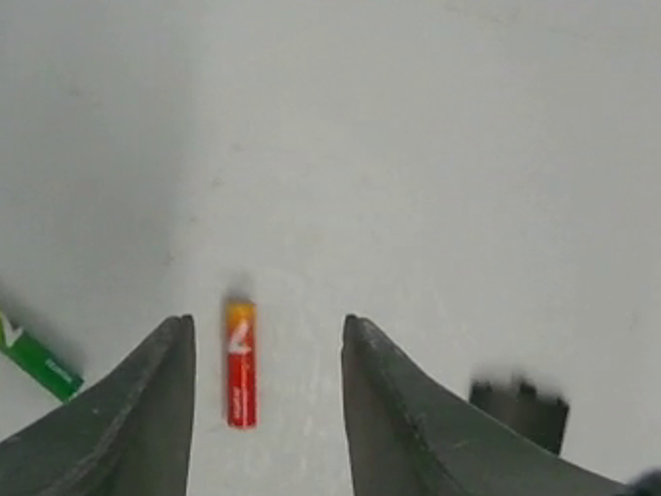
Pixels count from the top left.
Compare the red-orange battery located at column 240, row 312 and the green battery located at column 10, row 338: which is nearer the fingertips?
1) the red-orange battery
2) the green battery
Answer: 1)
